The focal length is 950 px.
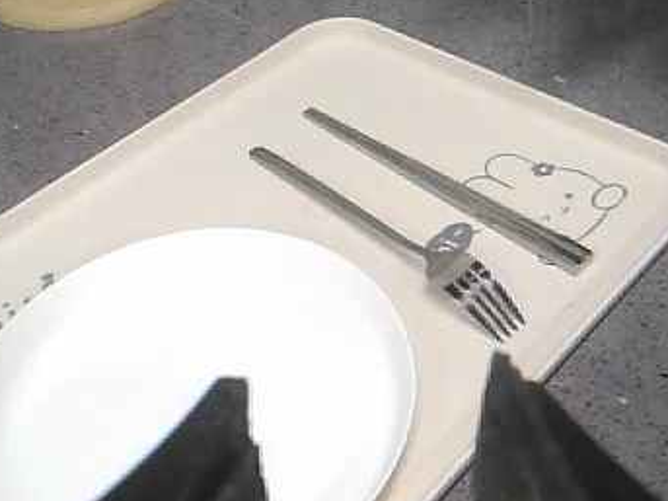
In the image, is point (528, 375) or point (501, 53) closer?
point (528, 375)

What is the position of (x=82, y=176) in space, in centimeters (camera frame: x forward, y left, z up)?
(50.8, 13.2, 3.9)

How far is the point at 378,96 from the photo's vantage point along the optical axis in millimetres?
546

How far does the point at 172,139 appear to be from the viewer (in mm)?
534

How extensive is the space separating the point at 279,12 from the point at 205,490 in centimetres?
56.4

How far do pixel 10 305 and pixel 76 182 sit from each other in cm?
8.1

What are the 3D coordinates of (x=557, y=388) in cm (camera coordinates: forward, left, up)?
(39.4, -9.3, -5.7)

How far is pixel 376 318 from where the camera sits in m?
0.406

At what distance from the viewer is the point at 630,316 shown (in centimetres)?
41.6

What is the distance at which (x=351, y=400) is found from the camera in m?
0.390

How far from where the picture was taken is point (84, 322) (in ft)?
1.416

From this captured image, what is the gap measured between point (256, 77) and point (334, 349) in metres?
0.219

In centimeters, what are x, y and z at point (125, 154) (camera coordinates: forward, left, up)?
(52.2, 11.3, 5.2)

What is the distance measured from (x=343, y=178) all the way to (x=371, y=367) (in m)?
0.133

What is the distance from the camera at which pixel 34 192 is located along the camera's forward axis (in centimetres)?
51.8

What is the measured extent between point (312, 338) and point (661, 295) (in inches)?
6.18

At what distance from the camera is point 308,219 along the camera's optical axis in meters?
0.478

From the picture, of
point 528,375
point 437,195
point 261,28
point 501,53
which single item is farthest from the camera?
point 261,28

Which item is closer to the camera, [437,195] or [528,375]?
[528,375]

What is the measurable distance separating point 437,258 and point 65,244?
7.36 inches

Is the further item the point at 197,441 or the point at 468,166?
the point at 468,166

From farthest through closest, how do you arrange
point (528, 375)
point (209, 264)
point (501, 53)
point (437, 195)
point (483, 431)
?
1. point (501, 53)
2. point (437, 195)
3. point (209, 264)
4. point (528, 375)
5. point (483, 431)

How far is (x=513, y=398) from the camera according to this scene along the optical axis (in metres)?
0.111
